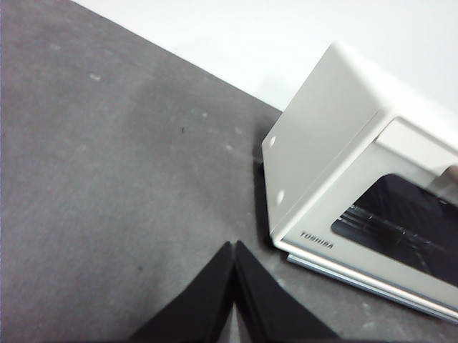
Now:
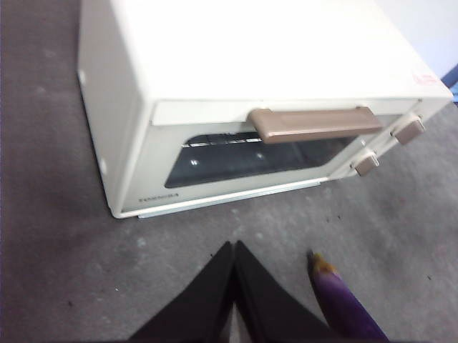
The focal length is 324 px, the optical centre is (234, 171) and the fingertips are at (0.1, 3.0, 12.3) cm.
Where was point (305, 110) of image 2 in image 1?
out of view
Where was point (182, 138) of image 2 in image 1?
[382, 172]
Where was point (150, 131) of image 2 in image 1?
[368, 148]
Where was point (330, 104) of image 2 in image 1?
out of view
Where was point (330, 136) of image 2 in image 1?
out of view
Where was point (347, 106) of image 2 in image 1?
out of view
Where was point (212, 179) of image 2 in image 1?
[370, 243]
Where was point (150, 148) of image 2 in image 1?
[355, 168]
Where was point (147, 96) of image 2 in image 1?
[391, 109]
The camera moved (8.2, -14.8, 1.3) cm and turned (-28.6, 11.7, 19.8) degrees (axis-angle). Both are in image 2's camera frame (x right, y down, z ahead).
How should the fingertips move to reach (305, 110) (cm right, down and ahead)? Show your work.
Same point in image 1: out of view, so can't triangulate
Depth: about 26.8 cm
Right of the camera = (x - centre x) * depth / focal length = (305 - 234) * 26.8 / 324 = 5.9 cm
Down from the camera = (y - centre y) * depth / focal length = (110 - 171) * 26.8 / 324 = -5.0 cm
Offset = (right, down, depth) - fingertips = (5.9, -5.0, 26.8) - (0.1, 3.0, 12.3) = (5.8, -8.0, 14.5) cm
Between the fingers? no
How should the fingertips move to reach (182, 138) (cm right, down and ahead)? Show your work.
Same point in image 1: (382, 172)
Lens distortion: small
Without the rotation = (382, 172) rotated by (28.6, -11.7, -19.8) degrees = (287, -42)
Disparity in y = -42 - 138 = -180 px
Pixels from centre = -42 - 171 = -213 px
Depth = (focal length * move down - pixels from centre * move ahead) / disparity = (324 * (-14.8) - (-213) * 1.3) / (-180) = (-4795.2 - (-276.9)) / (-180) = -4518.3 / (-180) = 25.1 cm
Right of the camera = (x - centre x) * depth / focal length = (182 - 234) * 25.1 / 324 = -4.0 cm
Down from the camera = (y - centre y) * depth / focal length = (138 - 171) * 25.1 / 324 = -2.6 cm
Offset = (right, down, depth) - fingertips = (-4.0, -2.6, 25.1) - (0.1, 3.0, 12.3) = (-4.1, -5.6, 12.8) cm
Between the fingers? no
